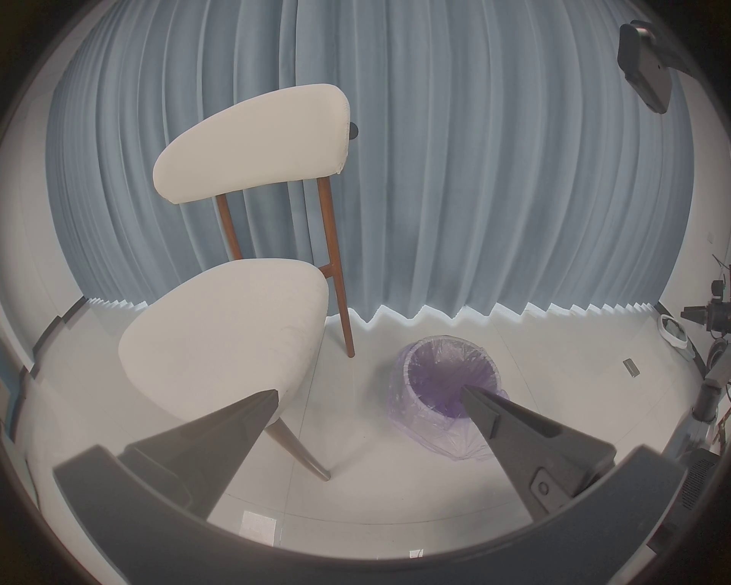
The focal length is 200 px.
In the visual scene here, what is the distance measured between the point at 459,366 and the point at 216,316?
54.2 centimetres

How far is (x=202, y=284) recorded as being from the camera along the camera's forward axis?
35.7 cm

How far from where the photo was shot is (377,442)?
1.576 ft

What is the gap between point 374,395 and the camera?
1.982 ft

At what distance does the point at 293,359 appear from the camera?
0.22m

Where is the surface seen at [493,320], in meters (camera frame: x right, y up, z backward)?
(0.618, -0.133, -0.844)

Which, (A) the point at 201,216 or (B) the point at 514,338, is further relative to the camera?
(B) the point at 514,338

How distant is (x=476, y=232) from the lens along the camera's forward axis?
613 mm

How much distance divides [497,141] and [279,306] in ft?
2.63

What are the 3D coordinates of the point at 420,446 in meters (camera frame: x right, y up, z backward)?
(0.155, -0.435, -0.460)

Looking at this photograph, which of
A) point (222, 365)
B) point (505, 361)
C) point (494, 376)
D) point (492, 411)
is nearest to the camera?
point (492, 411)

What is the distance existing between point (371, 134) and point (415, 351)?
60.0 cm

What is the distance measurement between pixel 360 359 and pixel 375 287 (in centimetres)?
28.9

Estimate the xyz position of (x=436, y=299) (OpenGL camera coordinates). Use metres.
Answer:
(0.323, -0.027, -0.870)

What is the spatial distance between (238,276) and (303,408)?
0.45m

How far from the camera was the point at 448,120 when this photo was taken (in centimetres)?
48.6

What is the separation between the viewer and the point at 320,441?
48.2cm

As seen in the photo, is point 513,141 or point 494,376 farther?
point 513,141

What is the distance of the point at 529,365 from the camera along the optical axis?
24.73 inches

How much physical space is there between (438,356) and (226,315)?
474 millimetres

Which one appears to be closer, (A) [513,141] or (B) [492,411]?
(B) [492,411]

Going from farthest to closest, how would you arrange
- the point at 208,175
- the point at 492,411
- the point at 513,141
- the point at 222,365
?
1. the point at 513,141
2. the point at 208,175
3. the point at 222,365
4. the point at 492,411

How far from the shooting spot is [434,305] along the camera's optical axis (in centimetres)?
89.5
